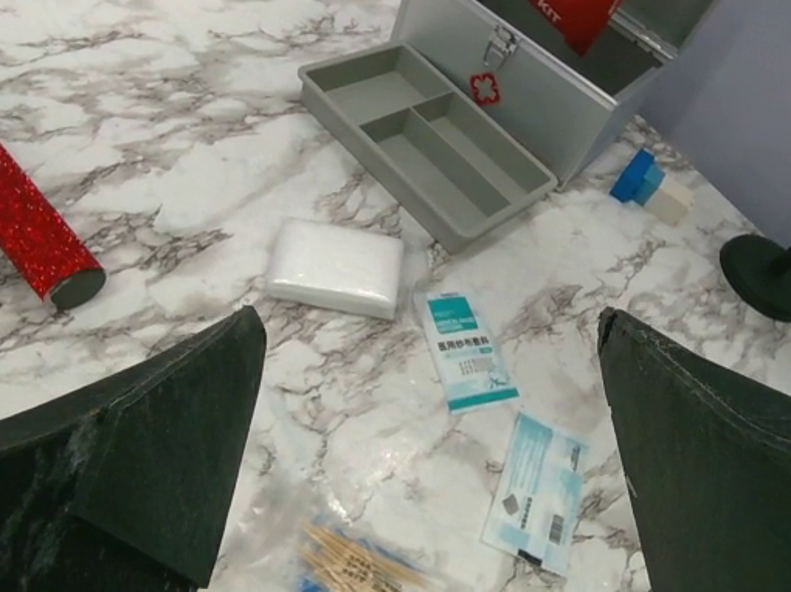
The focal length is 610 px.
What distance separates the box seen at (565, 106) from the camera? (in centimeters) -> Looks like 57.8 cm.
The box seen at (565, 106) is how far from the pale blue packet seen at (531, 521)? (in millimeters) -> It's about 367 mm.
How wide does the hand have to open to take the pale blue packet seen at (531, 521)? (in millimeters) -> roughly 62 mm
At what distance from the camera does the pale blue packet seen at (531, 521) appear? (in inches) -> 16.0 in, roughly.
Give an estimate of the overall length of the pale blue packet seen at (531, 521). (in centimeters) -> Roughly 9.6 cm.
